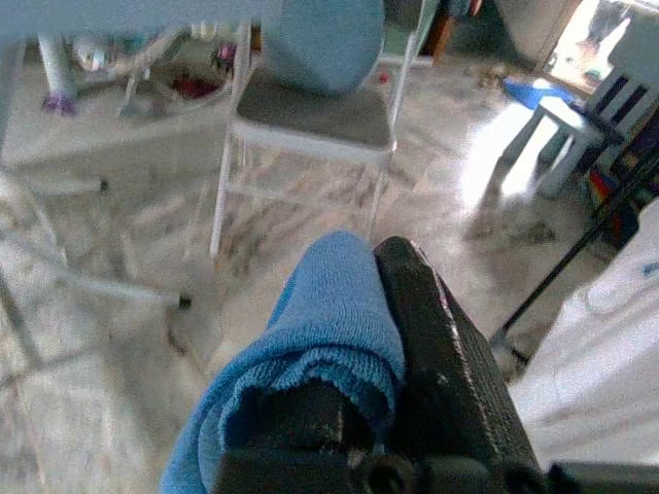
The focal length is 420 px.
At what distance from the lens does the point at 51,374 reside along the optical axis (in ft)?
2.787

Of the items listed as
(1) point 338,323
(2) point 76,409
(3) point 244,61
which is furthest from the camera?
(3) point 244,61

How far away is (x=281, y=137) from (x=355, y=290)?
89.0 cm

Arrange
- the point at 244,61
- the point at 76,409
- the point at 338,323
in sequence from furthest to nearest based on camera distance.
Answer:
the point at 244,61 → the point at 76,409 → the point at 338,323

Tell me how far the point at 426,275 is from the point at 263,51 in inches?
43.84

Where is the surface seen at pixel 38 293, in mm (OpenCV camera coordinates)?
(-675, 119, 962)

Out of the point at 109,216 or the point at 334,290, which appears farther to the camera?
the point at 109,216

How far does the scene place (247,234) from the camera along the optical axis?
1.233 meters

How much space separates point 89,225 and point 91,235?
0.035 metres

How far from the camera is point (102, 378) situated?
2.836ft

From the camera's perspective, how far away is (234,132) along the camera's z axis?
3.039ft

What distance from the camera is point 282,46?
101.0cm

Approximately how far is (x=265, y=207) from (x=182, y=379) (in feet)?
1.988

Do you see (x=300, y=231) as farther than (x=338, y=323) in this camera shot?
Yes

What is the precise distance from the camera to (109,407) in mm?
830

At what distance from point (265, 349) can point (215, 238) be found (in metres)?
1.108

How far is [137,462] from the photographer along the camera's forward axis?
77.8 centimetres

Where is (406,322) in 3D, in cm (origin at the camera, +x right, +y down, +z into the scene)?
(1.3, 1.3, 6.9)

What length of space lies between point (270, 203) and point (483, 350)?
1.313 metres

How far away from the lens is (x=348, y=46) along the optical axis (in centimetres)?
102.2

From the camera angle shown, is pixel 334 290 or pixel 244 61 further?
pixel 244 61

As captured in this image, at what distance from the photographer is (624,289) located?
511mm

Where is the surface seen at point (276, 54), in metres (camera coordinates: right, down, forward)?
(-0.133, -0.466, 1.030)
